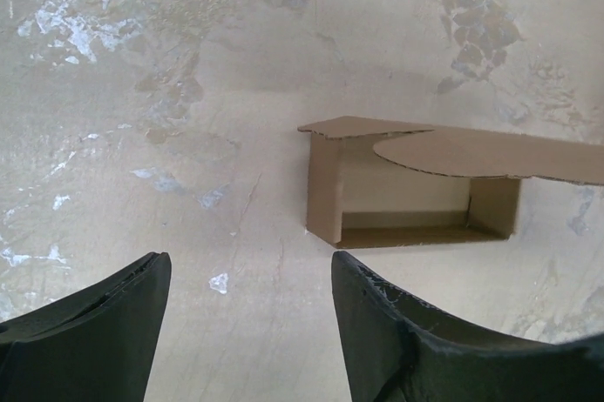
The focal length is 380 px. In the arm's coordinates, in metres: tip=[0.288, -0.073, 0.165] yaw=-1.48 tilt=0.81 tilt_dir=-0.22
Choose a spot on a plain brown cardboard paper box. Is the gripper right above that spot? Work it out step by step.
Plain brown cardboard paper box: pixel (428, 192)
Where the gripper would land: (198, 216)
Gap right in the image: about 0.218 m
Gap up in the image: about 0.016 m
Image right, in the arm's axes = (cos(yaw), sin(yaw)) = (cos(-1.48), sin(-1.48)) = (0.091, -0.996)
Image up, in the arm's axes = (-sin(yaw), cos(yaw)) = (0.996, 0.091)
Move = gap right * image right + gap up * image up = 0.218 * (0.091, -0.996) + 0.016 * (0.996, 0.091) = (0.036, -0.216) m
Target = tip + move = (0.288, -0.073) + (0.036, -0.216) = (0.324, -0.289) m
Length of the move = sqrt(0.036^2 + (-0.216)^2) = 0.219 m
Lined up (within 0.02 m)? 0.219 >= 0.02, so no
